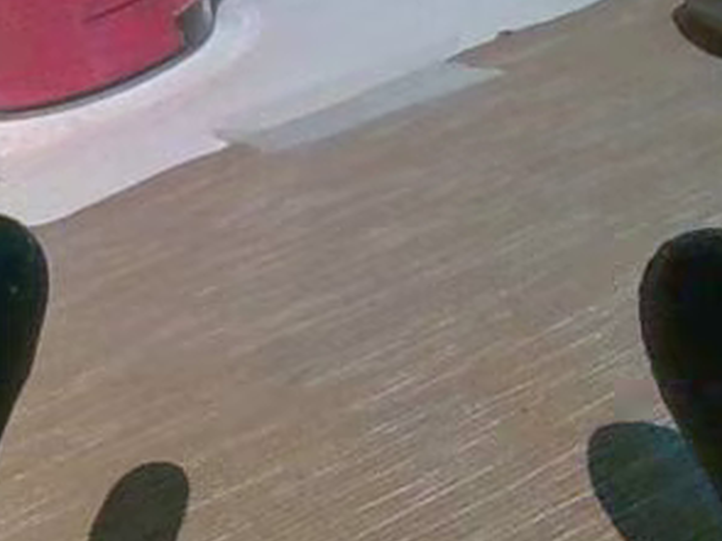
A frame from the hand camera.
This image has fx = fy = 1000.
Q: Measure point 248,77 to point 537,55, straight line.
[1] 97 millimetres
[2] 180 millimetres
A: [1] 97 millimetres
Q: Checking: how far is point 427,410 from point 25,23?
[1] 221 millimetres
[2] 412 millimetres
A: [1] 221 millimetres
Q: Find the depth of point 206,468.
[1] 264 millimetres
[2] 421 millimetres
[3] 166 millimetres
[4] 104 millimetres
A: [3] 166 millimetres
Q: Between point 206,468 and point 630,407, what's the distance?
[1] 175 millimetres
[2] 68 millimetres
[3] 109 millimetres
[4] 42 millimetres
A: [2] 68 millimetres
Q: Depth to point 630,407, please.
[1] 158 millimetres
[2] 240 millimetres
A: [1] 158 millimetres
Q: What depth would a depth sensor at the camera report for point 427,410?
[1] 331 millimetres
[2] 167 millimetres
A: [2] 167 millimetres
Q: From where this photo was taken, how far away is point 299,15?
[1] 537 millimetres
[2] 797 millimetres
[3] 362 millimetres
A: [3] 362 millimetres
